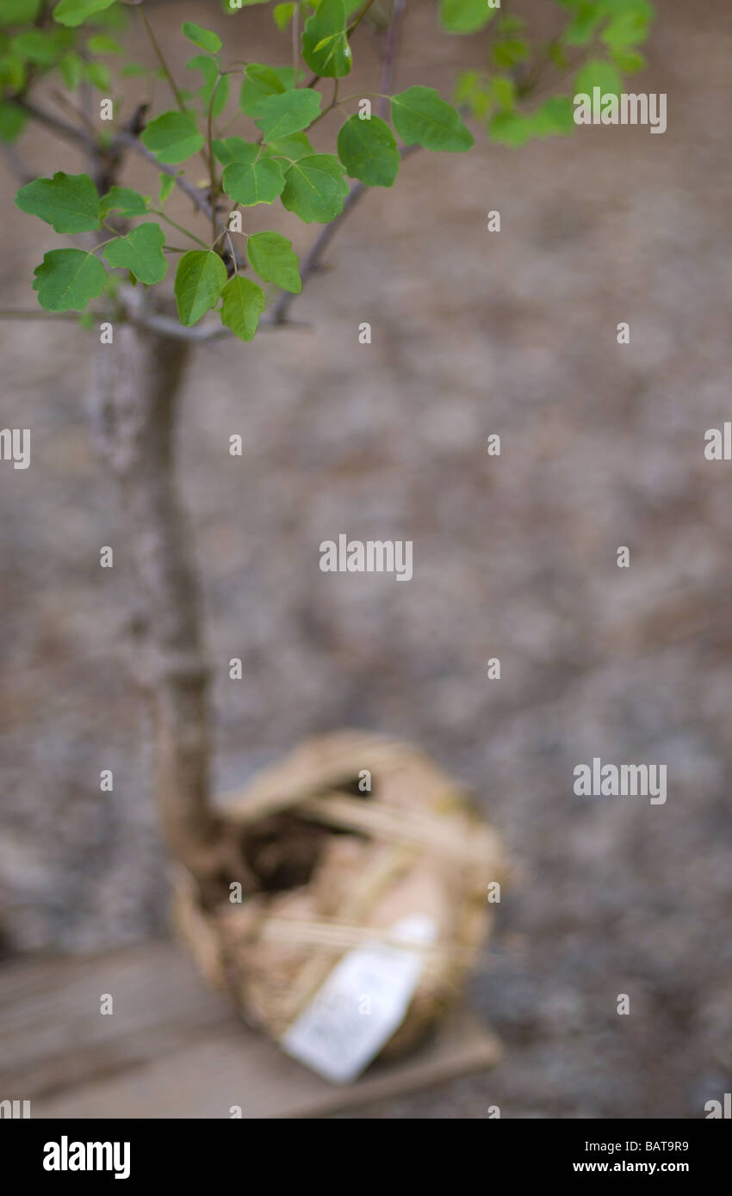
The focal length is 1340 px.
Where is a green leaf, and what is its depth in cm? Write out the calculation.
Position in the image: (62, 201)
Endpoints: (18, 192), (98, 209)
Size in the image = √((98 − 18)² + (209 − 192)²) = 82 px
Real size ≈ 3.6 cm
Distance from the camera = focal length × real size ÷ size in the image = 1340 × 3.6 ÷ 82 = 58.8 cm
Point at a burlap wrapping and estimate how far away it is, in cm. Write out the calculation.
Position in the image: (347, 879)
Endpoints: (203, 970), (469, 800)
Size in the image = √((469 − 203)² + (970 − 800)²) = 316 px
Real size ≈ 21.4 cm
Distance from the camera = focal length × real size ÷ size in the image = 1340 × 21.4 ÷ 316 = 90.7 cm
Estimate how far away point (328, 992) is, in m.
0.853
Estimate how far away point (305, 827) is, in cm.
95.6
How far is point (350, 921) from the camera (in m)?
0.873
